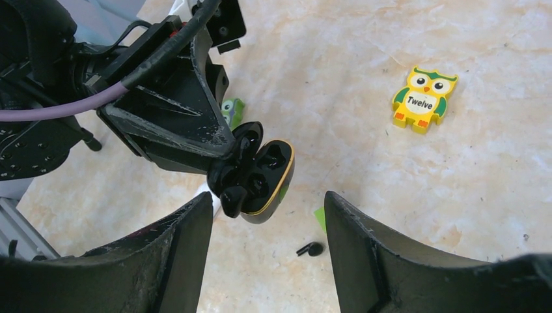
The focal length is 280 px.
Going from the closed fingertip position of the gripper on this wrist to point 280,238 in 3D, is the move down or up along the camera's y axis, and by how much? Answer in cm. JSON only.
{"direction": "down", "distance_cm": 7.3}

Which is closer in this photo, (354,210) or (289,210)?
(354,210)

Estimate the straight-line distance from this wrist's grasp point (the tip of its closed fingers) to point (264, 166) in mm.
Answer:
29

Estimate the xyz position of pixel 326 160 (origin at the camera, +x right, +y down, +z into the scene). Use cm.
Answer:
(6.1, 0.2, 34.1)

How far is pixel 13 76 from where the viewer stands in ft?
0.651

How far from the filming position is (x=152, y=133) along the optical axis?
16.5cm

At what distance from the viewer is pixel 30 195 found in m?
0.536

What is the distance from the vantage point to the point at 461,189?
0.278 m

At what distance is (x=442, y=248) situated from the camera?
0.268m

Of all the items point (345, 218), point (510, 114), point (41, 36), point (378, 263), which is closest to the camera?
point (378, 263)

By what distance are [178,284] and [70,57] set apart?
0.690 feet

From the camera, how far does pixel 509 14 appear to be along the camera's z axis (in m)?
0.318

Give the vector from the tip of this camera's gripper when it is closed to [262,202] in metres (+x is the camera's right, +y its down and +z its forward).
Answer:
(-0.004, 0.005, 0.012)

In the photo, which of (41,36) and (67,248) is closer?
(41,36)

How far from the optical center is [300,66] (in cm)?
40.1

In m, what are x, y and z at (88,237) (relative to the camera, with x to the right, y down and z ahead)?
(-0.299, 0.125, 0.445)

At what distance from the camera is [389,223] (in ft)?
0.959

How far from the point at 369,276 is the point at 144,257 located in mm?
61

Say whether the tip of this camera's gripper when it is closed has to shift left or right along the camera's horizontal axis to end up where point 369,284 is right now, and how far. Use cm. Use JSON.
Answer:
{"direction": "right", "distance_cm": 3.1}

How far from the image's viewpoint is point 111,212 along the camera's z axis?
444 millimetres

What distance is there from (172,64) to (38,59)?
10.0 centimetres

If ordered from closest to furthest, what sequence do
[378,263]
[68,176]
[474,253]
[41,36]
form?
[378,263], [41,36], [474,253], [68,176]

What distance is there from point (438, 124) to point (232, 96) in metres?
0.279

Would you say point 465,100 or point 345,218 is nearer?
point 345,218

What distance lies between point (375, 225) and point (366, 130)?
0.253 m

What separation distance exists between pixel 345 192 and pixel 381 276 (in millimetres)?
253

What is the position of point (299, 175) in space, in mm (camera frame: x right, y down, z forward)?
(29, 20, 347)
